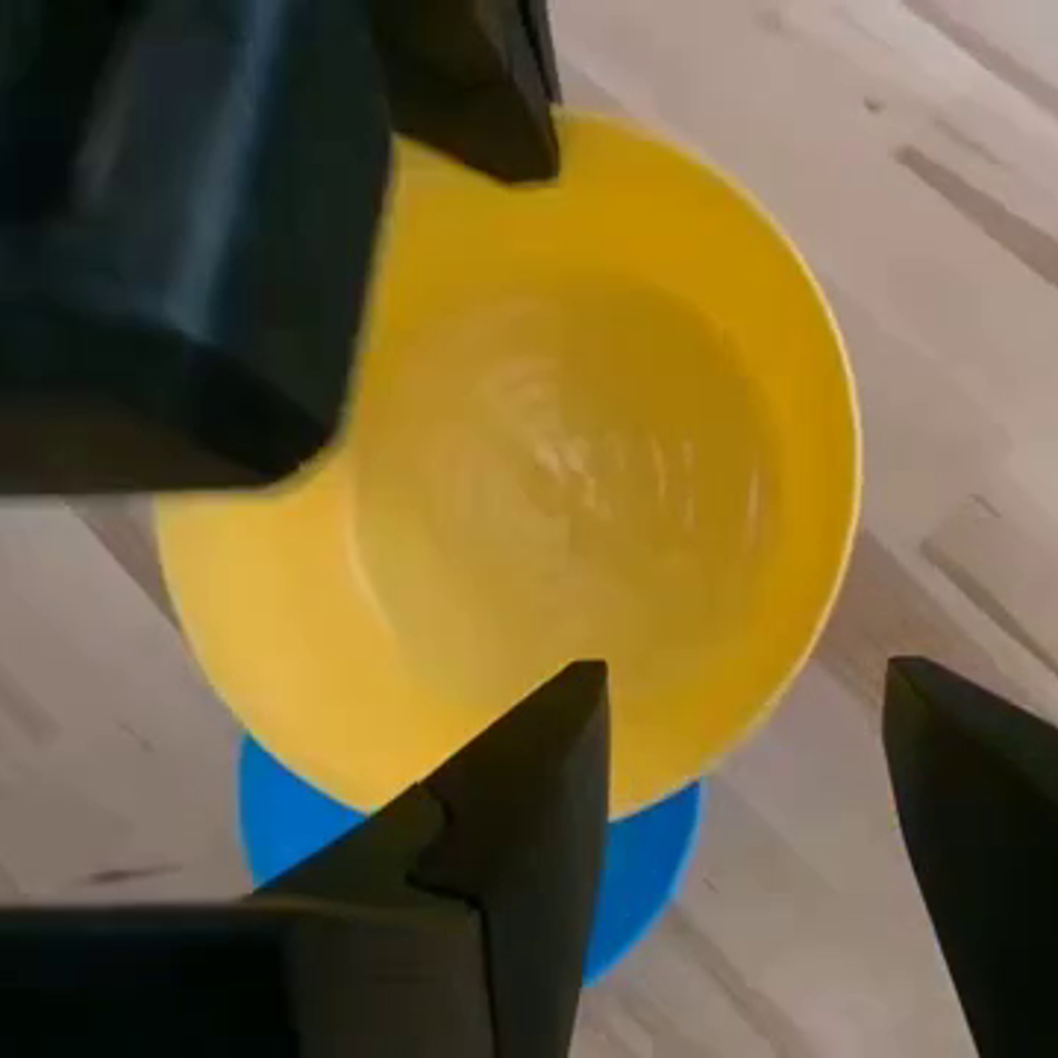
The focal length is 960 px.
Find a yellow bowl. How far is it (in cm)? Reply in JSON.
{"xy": [577, 501], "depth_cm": 18.9}
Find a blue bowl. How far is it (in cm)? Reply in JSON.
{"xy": [295, 821], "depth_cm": 25.5}
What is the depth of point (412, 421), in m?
0.19
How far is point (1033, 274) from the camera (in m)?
0.29
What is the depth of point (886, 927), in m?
0.27
